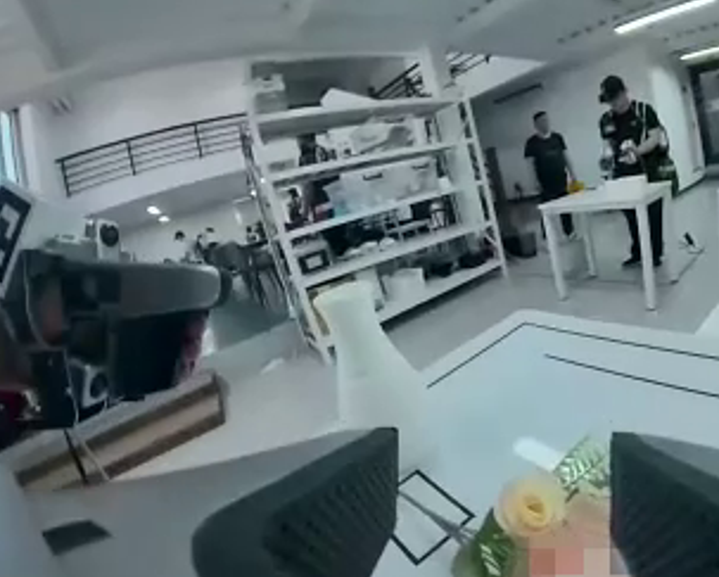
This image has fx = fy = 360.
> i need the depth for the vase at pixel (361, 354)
1.2 ft
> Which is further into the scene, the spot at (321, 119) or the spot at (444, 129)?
the spot at (444, 129)
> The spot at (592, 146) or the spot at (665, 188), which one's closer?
the spot at (665, 188)
